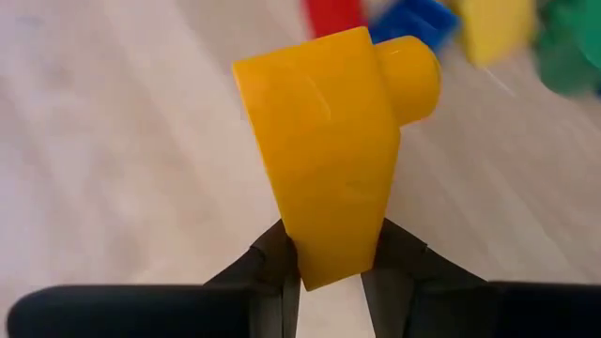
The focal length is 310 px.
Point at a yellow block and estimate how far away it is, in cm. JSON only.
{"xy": [498, 20], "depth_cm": 13.9}
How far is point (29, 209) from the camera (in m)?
0.220
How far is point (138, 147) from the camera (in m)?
0.201
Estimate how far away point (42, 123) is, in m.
0.221
